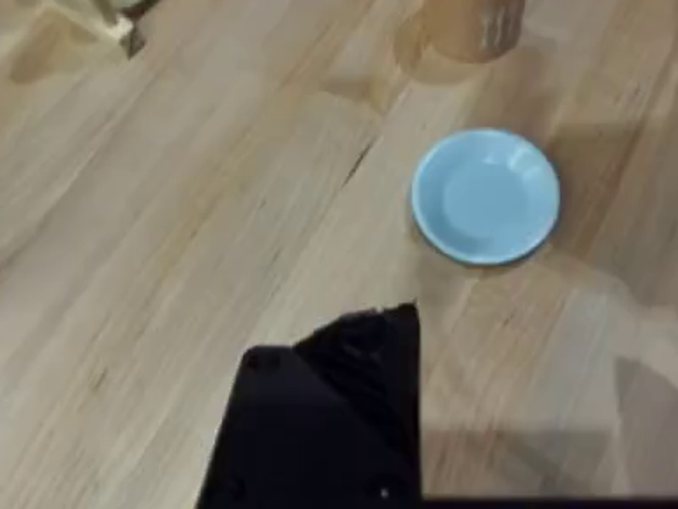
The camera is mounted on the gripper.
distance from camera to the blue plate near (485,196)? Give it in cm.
It's about 34.3 cm away.
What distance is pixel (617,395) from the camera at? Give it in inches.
Looks like 11.7 in.
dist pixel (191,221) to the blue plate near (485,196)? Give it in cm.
roughly 16.1 cm
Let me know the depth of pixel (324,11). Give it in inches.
It's 16.0 in away.
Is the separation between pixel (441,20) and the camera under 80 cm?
yes
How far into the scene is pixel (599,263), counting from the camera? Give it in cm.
It's about 32.3 cm away.
